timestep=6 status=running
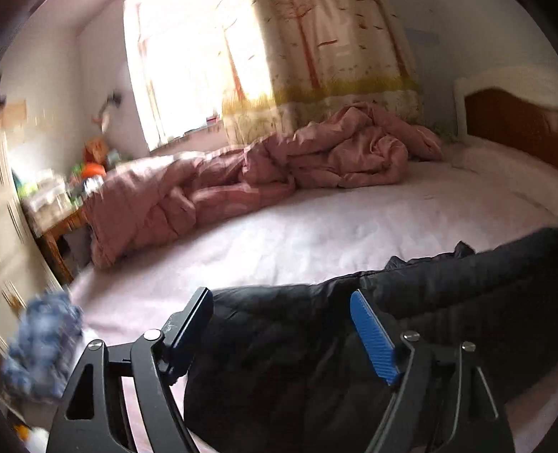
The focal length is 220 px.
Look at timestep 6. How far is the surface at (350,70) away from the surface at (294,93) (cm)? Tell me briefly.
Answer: Close to 33.3 cm.
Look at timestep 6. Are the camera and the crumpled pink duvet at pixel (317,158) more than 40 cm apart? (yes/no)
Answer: yes
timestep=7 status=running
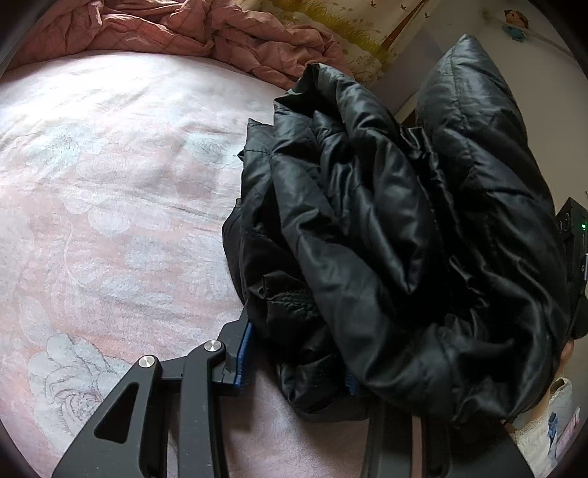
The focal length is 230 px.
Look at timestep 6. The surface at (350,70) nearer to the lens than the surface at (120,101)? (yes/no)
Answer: yes
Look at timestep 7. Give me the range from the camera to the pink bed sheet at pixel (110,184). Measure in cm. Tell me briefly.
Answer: Estimated at 11.1 cm.
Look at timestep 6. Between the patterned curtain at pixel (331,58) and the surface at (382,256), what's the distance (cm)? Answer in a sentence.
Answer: I'd say 108.6 cm.
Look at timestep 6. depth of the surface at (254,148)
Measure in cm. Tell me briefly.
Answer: Roughly 68.4 cm from the viewpoint.
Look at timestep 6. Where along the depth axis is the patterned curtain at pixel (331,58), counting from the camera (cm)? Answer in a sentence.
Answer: It's roughly 89.1 cm from the lens.
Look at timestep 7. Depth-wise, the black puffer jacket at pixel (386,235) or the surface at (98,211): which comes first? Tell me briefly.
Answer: The black puffer jacket at pixel (386,235).
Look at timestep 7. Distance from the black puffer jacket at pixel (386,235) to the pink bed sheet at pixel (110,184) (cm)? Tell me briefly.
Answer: Estimated: 16.2 cm.
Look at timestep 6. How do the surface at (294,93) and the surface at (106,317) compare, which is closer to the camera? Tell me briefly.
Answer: the surface at (106,317)
